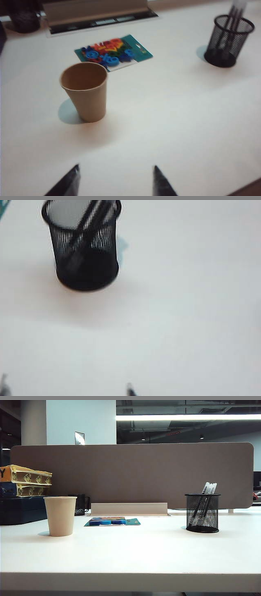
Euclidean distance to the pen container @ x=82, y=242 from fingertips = 26.3 centimetres
